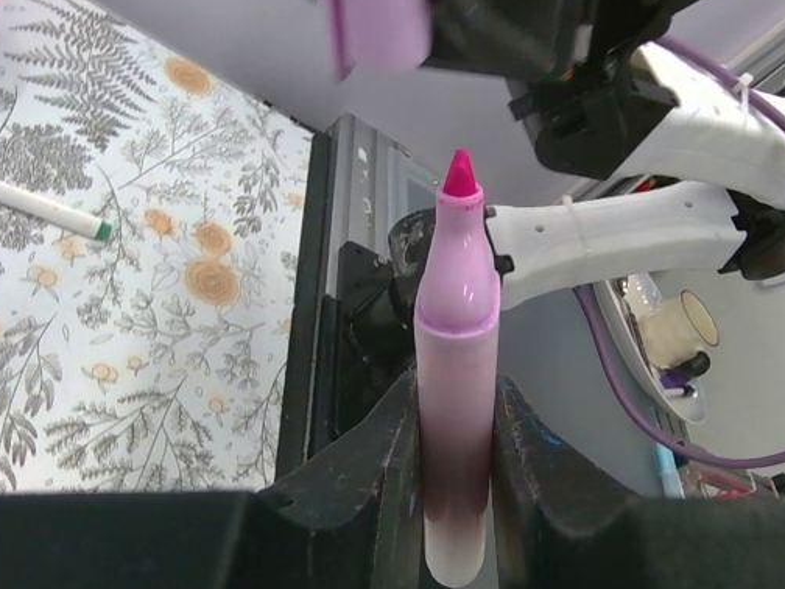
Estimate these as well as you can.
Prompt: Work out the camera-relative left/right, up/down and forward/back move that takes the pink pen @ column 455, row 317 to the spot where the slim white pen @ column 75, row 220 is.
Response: 24.0 cm to the left, 5.7 cm up, 27.8 cm forward.

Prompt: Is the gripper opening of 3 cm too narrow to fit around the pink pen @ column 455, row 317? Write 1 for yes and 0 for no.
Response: 0

